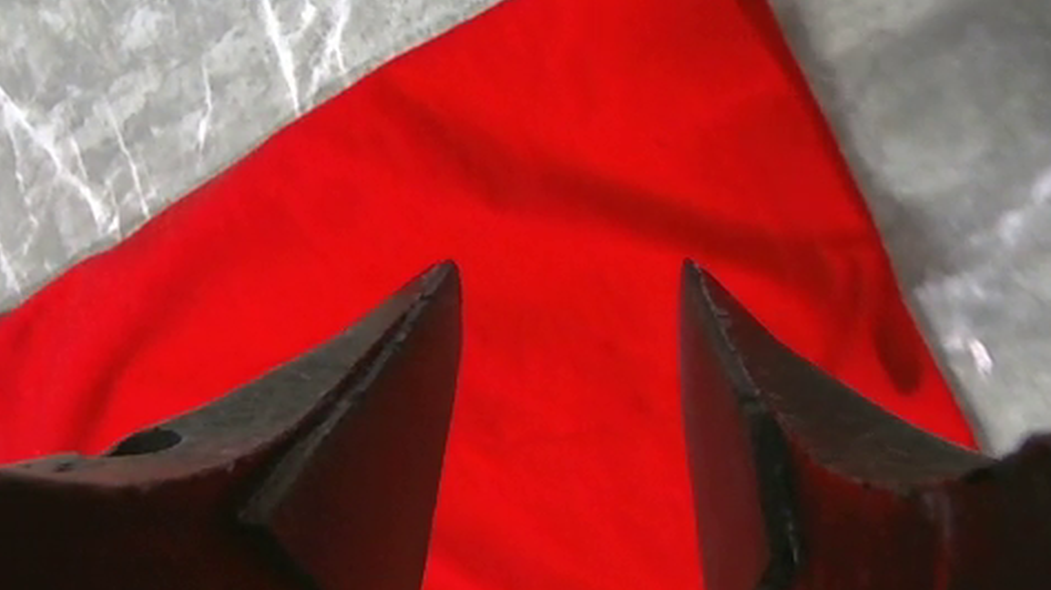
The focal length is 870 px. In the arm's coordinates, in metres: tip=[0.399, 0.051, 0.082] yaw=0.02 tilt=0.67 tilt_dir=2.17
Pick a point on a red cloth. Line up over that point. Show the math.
Red cloth: pixel (619, 127)
Going straight down, the gripper lands at: (687, 176)
Error right in the image ≈ -0.017 m
Error up in the image ≈ 0.010 m
Image right, in the arm's axes = (cos(yaw), sin(yaw)) = (cos(0.02), sin(0.02)) = (1.000, 0.020)
Image up, in the arm's axes = (-sin(yaw), cos(yaw)) = (-0.020, 1.000)
Move = error right × image right + error up × image up = -0.017 × (1.000, 0.020) + 0.010 × (-0.020, 1.000) = (-0.017, 0.010) m
Target = tip + move = (0.399, 0.051) + (-0.017, 0.010) = (0.382, 0.061) m
Length of the move = √((-0.017)² + 0.010²) = 0.01972 m
Lined up before the move (within 0.02 m)? 0.01972 < 0.02, so yes
